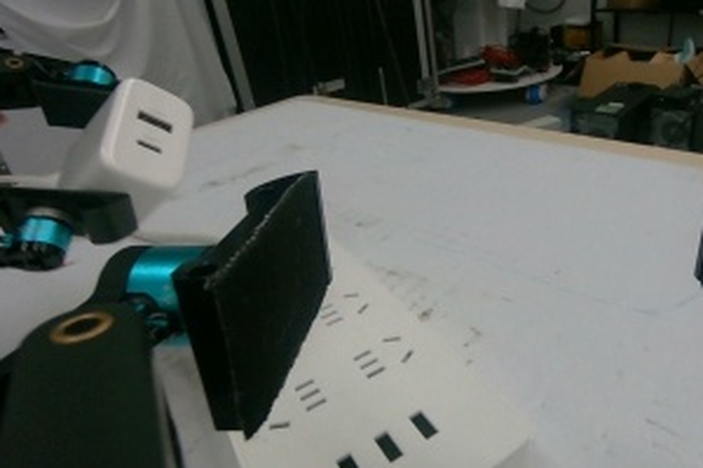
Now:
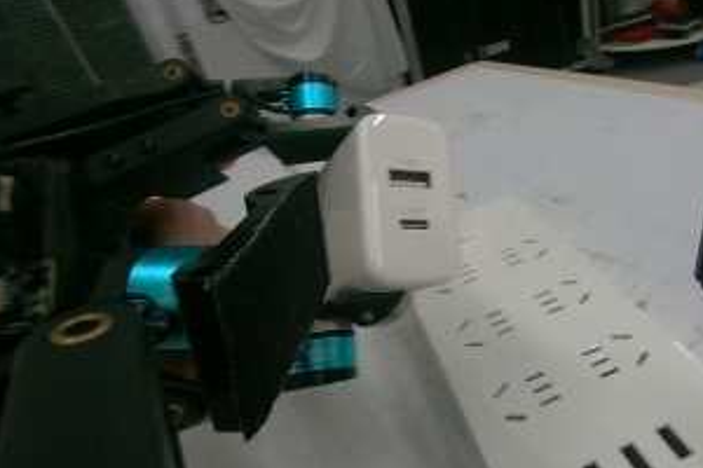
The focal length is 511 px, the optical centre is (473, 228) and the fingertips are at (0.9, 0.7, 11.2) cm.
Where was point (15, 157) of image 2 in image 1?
out of view
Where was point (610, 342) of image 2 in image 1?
[380, 345]
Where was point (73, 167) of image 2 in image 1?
out of view
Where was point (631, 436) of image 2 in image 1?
[386, 426]
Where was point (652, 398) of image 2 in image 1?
[410, 391]
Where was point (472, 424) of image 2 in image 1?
[233, 439]
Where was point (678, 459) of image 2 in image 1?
[424, 439]
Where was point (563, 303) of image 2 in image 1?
[342, 314]
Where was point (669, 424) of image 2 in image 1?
[421, 411]
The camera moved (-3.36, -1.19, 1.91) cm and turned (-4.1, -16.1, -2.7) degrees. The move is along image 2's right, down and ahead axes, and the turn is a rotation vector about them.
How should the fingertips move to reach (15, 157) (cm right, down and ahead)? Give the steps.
Same point in image 1: out of view, so can't triangulate
Estimated depth ~ 13.9 cm
Right of the camera = (x - centre x) * depth / focal length = (15 - 473) * 13.9 / 511 = -12.5 cm
Down from the camera = (y - centre y) * depth / focal length = (157 - 228) * 13.9 / 511 = -1.9 cm
From the fingertips = (right, down, depth) - fingertips = (-12.5, -1.9, 13.9) - (0.9, 0.7, 11.2) = (-13.4, -2.6, 2.7) cm
Would the fingertips close on that exact spot? no
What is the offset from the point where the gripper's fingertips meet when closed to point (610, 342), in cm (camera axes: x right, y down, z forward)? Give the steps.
Same point in image 1: (380, 345)
Lens distortion: small
Corrected for the turn = (380, 345) rotated by (4.1, 16.1, 2.7) degrees = (521, 305)
Shift in x = 521 - 610 = -89 px
Pixels from centre = 521 - 473 = 48 px
Depth = (focal length * move right - pixels from centre * move ahead) / shift = (511 * (-3.36) - 48 * 1.91) / (-89) = (-1716.96 - 91.68) / (-89) = -1808.64 / (-89) = 20.3 cm
Right of the camera = (x - centre x) * depth / focal length = (610 - 473) * 20.3 / 511 = 5.4 cm
Down from the camera = (y - centre y) * depth / focal length = (342 - 228) * 20.3 / 511 = 4.5 cm
From the fingertips = (right, down, depth) - fingertips = (5.4, 4.5, 20.3) - (0.9, 0.7, 11.2) = (4.5, 3.8, 9.1) cm
Would the fingertips close on that exact spot? no
